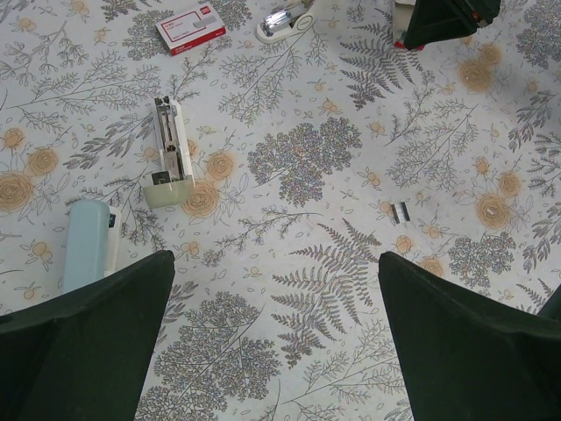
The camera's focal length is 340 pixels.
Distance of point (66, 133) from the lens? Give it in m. Approx. 0.348 metres.
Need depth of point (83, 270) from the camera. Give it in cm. Approx. 28.4 centimetres.
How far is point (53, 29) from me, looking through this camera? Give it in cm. Approx. 37.0 centimetres.
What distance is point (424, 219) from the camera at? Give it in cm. Approx. 37.4 centimetres.
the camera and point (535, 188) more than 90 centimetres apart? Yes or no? No.
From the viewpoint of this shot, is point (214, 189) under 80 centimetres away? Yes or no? Yes.
